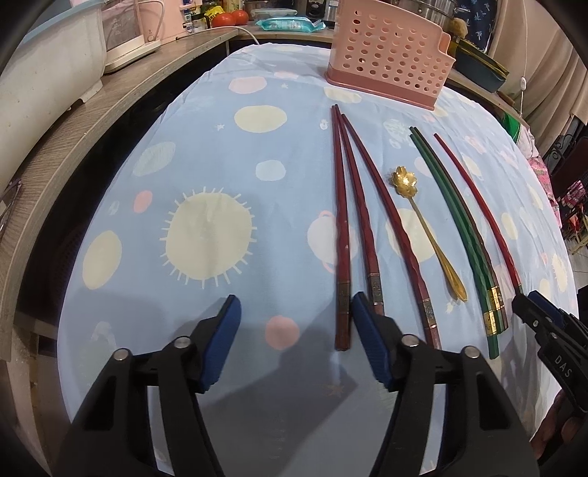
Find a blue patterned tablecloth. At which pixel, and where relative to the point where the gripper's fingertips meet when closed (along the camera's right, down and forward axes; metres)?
(205, 176), offset (-0.069, -0.083, 0.032)

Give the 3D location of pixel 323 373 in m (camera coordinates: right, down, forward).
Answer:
(0.015, 0.073, 0.105)

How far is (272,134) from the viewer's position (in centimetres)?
19.2

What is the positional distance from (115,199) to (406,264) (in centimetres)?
23.8

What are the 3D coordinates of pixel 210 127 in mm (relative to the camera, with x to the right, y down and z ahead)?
(-83, -109, 194)

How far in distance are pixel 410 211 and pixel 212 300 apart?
155 millimetres

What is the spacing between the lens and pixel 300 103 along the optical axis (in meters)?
0.22

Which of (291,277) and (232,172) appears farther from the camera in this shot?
(232,172)

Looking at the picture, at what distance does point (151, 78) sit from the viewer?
0.20 meters

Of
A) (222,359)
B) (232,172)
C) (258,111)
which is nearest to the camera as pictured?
(222,359)

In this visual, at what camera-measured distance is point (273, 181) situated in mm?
164

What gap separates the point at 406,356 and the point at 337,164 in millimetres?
150

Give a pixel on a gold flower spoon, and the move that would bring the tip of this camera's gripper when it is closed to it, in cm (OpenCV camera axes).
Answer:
(426, 223), offset (10.4, -4.6, 2.7)

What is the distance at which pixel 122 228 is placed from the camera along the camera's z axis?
5.38 inches

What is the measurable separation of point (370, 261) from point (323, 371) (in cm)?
7.2

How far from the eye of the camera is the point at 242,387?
98mm

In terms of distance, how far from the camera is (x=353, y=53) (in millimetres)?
217

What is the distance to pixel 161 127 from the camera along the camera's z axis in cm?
19.6

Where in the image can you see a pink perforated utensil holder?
(389,51)

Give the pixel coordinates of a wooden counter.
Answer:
(73, 121)

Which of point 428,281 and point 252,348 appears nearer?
point 252,348
